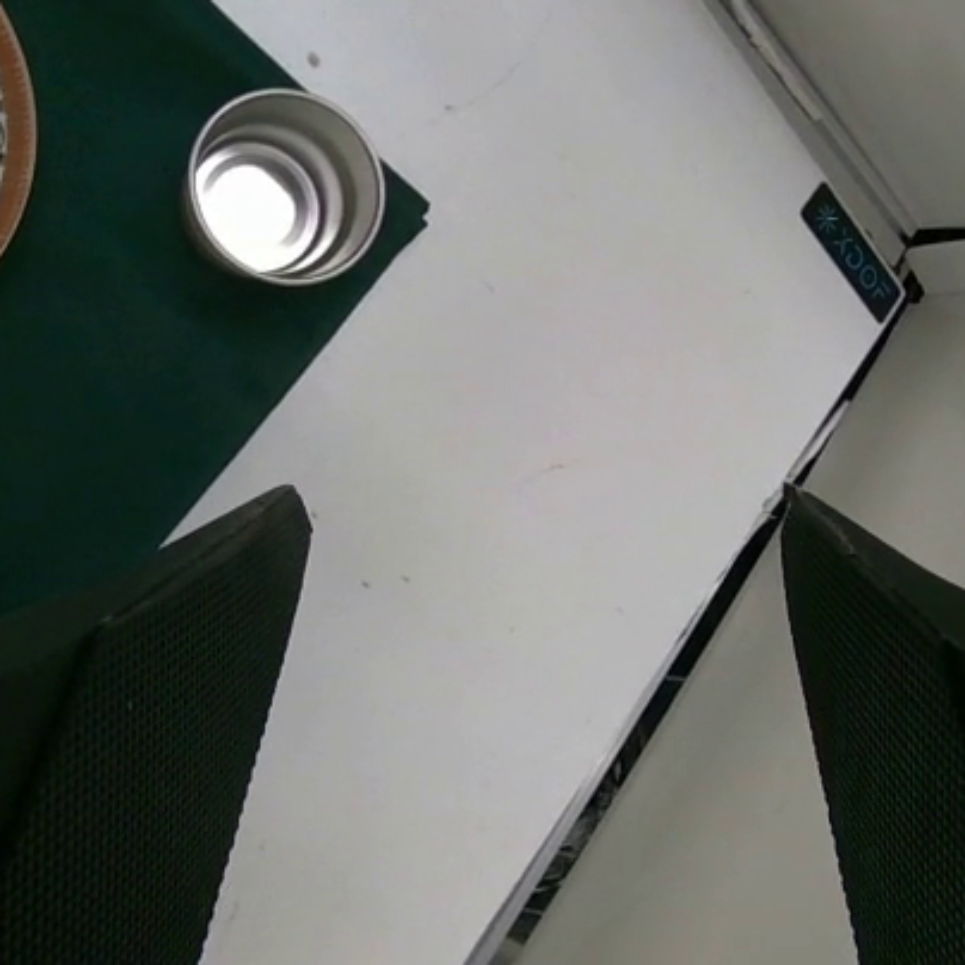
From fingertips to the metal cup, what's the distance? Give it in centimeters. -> approx. 35.8 cm
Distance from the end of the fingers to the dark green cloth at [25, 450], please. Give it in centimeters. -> approx. 34.6 cm
